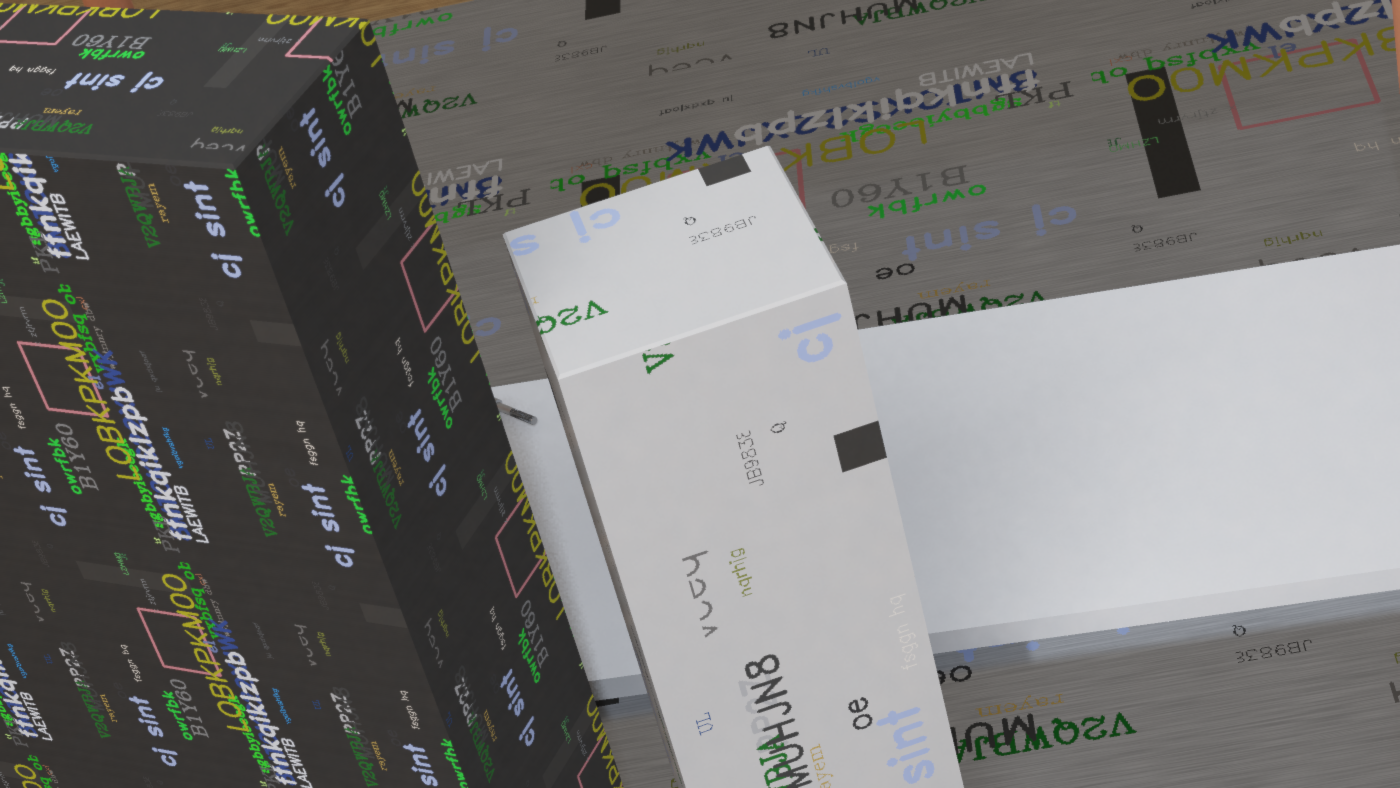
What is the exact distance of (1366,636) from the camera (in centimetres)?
81.8

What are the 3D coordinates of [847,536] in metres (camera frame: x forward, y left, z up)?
(0.720, -0.037, -0.035)

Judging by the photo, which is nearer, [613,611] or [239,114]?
[239,114]

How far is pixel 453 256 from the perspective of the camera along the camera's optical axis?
3.532 ft

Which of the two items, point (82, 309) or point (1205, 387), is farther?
point (1205, 387)

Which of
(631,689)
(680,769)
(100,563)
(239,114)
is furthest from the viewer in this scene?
(631,689)

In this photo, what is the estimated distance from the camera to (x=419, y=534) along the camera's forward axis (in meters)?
0.648

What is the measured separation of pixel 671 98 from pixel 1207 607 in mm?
378

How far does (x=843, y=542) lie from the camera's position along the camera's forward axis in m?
0.721

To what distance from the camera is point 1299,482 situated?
2.832ft

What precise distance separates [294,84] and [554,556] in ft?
1.115

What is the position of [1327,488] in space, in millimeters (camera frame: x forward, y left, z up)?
(858, -185, -28)

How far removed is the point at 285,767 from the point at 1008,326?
34.1cm

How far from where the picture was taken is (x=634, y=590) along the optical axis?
0.713 m

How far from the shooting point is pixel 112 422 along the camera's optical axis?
2.112 feet

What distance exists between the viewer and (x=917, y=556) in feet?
2.869

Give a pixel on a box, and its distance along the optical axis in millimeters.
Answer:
(739, 481), 702 millimeters

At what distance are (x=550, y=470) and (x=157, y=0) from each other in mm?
1868
